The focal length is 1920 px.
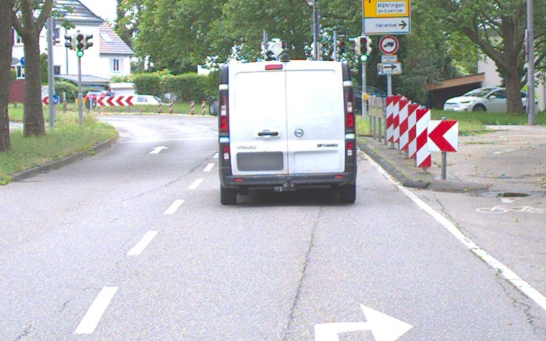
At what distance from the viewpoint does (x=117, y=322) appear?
12956 millimetres

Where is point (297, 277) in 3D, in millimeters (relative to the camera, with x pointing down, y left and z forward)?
(881, -205, 15947)

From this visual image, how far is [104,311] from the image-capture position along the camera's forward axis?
13669 millimetres

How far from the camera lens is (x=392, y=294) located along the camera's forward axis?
14.7 meters

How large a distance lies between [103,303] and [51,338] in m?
1.88

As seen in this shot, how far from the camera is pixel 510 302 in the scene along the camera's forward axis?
46.2ft

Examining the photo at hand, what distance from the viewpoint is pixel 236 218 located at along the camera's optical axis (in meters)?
23.1

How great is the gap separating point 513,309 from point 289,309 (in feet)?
5.23

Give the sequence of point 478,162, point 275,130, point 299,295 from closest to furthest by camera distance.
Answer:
point 299,295 < point 275,130 < point 478,162

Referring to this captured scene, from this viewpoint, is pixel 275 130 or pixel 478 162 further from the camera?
pixel 478 162

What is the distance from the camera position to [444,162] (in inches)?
1292

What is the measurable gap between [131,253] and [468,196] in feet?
32.7

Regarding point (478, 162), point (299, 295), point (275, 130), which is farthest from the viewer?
point (478, 162)

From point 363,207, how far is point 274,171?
124 cm

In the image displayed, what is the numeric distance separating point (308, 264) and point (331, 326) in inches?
171

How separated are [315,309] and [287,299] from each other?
67cm

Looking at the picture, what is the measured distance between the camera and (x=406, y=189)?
1125 inches

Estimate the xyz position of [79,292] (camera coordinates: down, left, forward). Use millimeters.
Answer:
(936, 1501, 14932)

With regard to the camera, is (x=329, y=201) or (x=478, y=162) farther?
(x=478, y=162)

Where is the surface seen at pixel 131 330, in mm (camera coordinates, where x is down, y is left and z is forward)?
(1036, 921, 12572)

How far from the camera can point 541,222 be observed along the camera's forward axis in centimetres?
2274

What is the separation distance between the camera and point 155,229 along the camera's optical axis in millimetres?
21491
